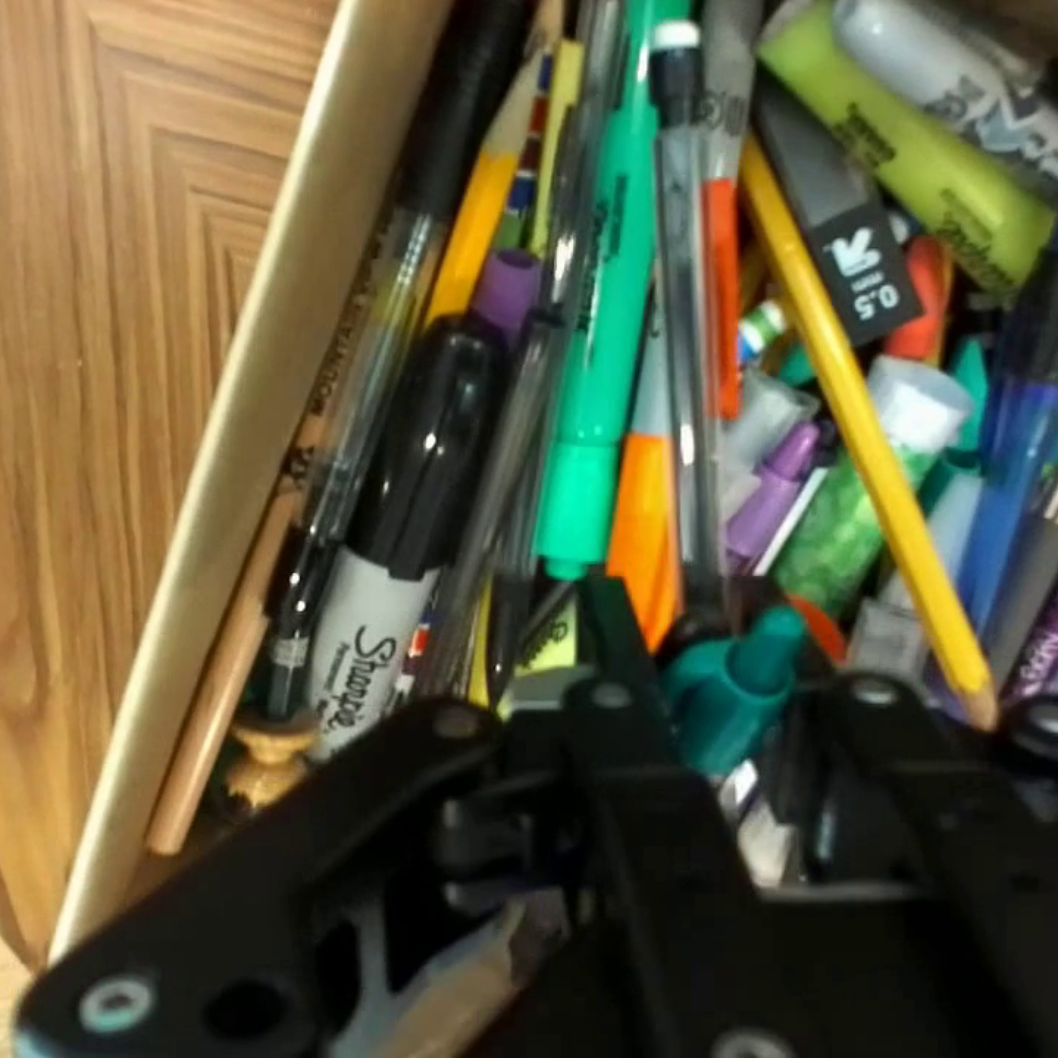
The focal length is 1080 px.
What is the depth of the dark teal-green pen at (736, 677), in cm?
15.3
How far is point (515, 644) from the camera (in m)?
0.216
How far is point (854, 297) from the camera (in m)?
0.204
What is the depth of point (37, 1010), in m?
0.080
